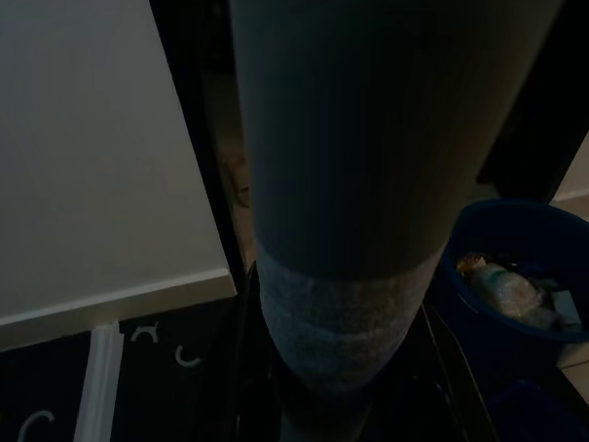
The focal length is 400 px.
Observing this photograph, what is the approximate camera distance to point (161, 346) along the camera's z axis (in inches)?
33.30

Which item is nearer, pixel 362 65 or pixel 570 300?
pixel 362 65

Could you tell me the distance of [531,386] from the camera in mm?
646

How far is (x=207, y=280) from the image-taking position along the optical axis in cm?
87.1

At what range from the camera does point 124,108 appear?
0.578 m

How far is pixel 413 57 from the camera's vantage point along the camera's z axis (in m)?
0.040

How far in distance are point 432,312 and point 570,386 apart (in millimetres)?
877

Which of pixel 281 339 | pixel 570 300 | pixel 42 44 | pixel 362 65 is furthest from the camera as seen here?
pixel 570 300

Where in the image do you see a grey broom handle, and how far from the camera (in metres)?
[374,181], 0.047 metres

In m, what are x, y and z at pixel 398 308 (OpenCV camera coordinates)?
(0.015, 0.013, 0.058)

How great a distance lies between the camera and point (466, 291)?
587 millimetres

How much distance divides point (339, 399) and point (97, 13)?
57.3 cm

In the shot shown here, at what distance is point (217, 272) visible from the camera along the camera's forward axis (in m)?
0.869

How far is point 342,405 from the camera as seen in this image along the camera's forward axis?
0.070 metres

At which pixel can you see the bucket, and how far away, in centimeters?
(530, 279), 68.1 centimeters

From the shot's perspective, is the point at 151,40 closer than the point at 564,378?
Yes

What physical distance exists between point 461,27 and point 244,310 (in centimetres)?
5.4

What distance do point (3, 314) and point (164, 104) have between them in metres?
0.608

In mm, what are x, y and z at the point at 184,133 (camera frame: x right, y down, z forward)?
(-175, -139, 627)
